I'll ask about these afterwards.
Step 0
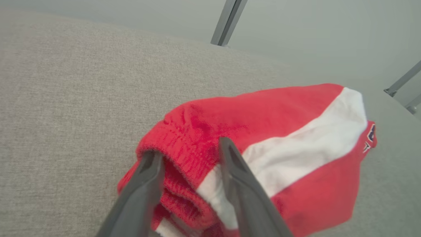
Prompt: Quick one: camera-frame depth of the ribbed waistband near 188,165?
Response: 0.097 metres.

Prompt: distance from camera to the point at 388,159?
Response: 0.285 metres.

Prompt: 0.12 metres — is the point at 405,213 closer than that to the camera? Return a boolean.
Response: False

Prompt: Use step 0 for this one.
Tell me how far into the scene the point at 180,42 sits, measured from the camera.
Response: 0.339 metres.

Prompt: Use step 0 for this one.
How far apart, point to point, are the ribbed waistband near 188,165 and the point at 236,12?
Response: 0.663 metres.

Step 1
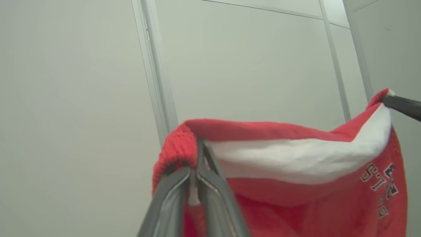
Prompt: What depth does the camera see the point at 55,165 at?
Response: 0.432 metres.

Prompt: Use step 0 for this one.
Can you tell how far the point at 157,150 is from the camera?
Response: 0.095 metres.

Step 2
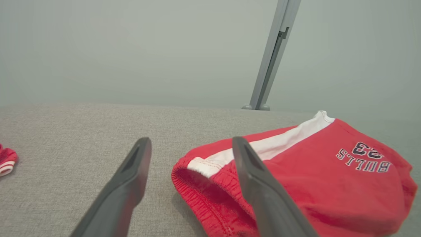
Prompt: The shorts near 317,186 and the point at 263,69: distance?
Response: 0.562 metres.

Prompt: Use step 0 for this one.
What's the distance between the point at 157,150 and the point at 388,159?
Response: 0.332 metres.

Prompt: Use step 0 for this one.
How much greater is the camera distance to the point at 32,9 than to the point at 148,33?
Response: 0.160 metres.

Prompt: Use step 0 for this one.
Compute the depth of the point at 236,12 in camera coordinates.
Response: 0.651 metres.

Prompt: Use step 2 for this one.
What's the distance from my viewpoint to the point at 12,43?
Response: 0.525 metres.

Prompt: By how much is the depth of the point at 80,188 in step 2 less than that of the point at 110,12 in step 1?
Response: 0.357 metres.

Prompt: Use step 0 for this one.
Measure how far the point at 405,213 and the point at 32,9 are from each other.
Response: 0.808 metres.

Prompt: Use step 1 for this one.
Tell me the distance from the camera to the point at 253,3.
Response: 0.868 metres.

